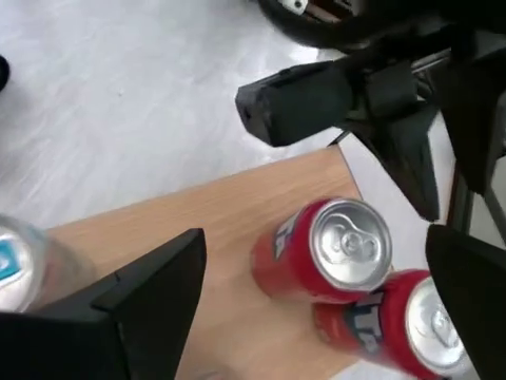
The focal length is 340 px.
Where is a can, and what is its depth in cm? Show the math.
Location: (320, 254)
Endpoints: (321, 200), (321, 301)
Size in pixels = 301 - 200 = 101 px
True size ≈ 6.1 cm
Depth = focal length · true size / size in pixels = 340 · 6.1 / 101 = 20.5 cm
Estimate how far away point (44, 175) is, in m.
0.305
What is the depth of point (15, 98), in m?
0.313
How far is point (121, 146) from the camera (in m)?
0.335
